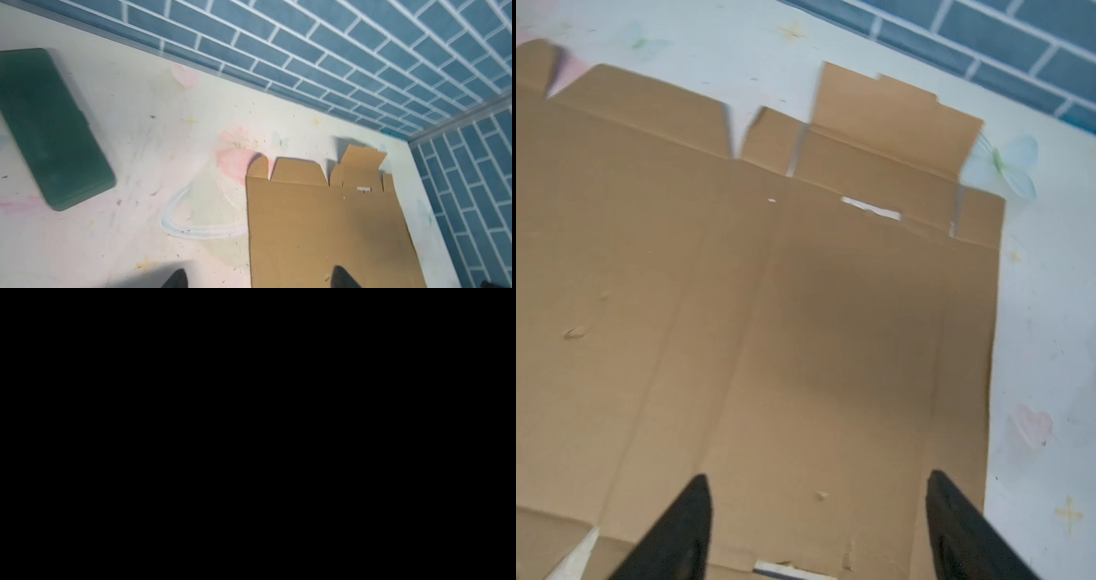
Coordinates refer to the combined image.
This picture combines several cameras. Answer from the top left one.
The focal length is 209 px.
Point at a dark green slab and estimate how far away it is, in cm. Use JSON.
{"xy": [42, 128], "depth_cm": 24.9}
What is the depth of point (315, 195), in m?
0.46
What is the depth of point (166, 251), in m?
0.29
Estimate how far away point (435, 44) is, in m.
0.45
